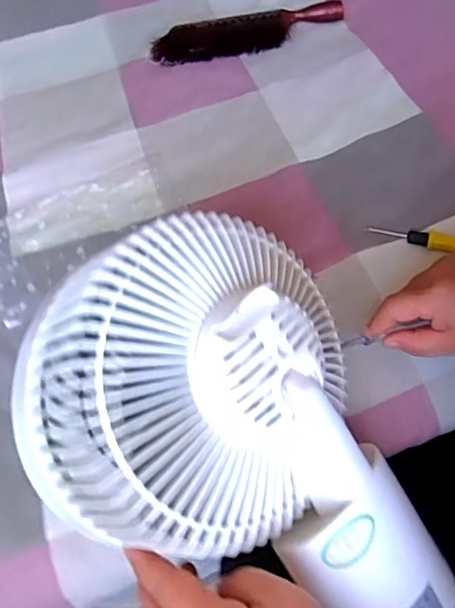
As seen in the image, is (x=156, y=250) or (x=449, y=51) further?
(x=449, y=51)

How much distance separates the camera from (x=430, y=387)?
1.487ft

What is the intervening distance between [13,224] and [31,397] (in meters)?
0.337

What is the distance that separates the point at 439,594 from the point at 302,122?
0.510 m

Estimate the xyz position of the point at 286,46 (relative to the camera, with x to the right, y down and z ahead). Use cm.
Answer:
(8.9, -36.8, 70.4)

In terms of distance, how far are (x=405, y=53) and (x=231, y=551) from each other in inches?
23.58

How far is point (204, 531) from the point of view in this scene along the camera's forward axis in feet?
1.075

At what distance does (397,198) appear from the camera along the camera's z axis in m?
0.552

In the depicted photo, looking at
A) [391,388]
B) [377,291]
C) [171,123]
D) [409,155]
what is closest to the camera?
[391,388]

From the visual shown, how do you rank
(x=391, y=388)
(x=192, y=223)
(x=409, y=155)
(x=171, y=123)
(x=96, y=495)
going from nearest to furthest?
(x=96, y=495), (x=192, y=223), (x=391, y=388), (x=409, y=155), (x=171, y=123)

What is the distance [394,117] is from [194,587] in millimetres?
526

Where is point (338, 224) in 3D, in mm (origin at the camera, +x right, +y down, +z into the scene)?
(126, -89, 553)

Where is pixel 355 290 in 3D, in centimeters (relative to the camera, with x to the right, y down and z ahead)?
(13.0, -1.7, 50.7)

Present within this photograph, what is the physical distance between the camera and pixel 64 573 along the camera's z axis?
18.34 inches

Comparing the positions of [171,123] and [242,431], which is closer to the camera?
[242,431]

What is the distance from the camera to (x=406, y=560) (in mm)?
345

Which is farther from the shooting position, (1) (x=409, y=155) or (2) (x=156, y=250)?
(1) (x=409, y=155)

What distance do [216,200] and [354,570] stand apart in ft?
1.295

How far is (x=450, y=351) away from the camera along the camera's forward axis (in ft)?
1.342

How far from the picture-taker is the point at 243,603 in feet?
1.020

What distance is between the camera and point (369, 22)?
2.260ft

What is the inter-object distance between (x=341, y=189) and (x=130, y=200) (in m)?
0.243

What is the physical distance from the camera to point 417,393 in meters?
0.454
